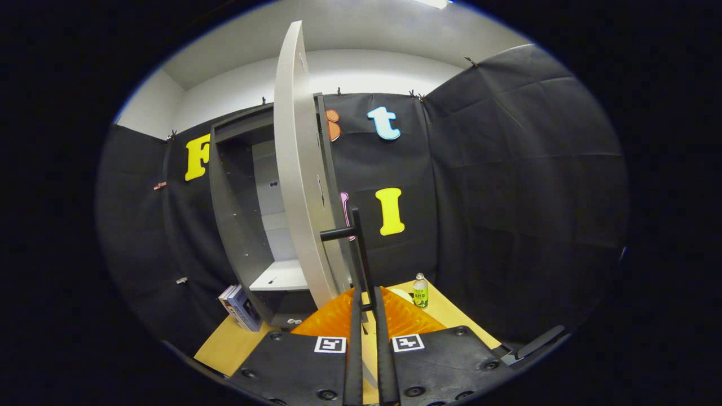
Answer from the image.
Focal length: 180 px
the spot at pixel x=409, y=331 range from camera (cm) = 7
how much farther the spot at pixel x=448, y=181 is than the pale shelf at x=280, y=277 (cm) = 49
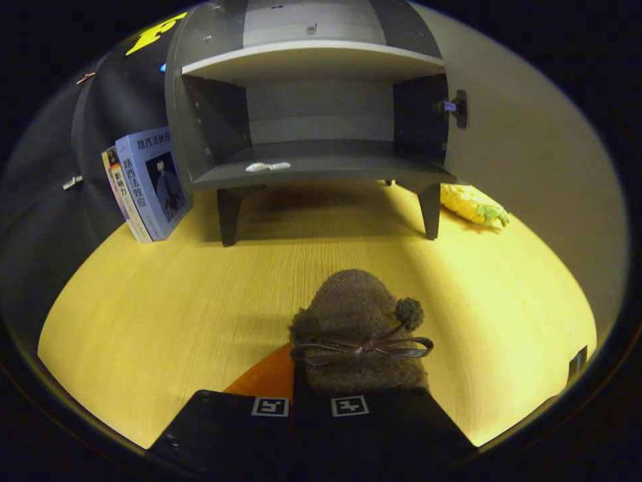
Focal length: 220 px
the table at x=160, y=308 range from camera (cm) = 21
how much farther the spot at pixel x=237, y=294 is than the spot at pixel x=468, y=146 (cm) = 6
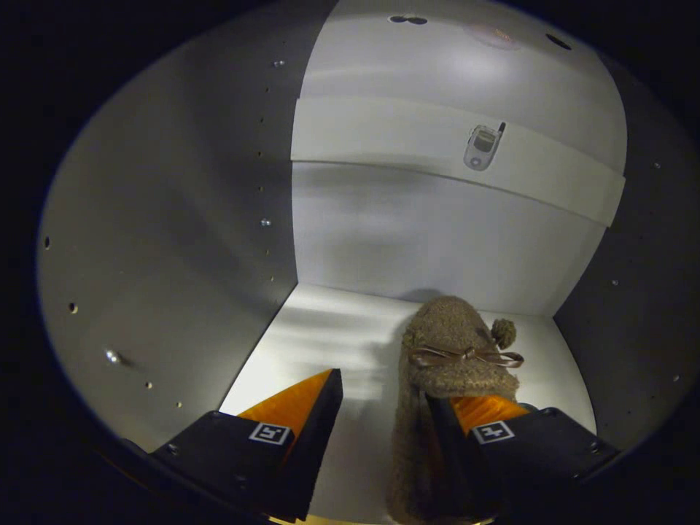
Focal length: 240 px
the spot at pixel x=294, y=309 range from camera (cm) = 24
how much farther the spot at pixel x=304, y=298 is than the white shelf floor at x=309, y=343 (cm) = 6
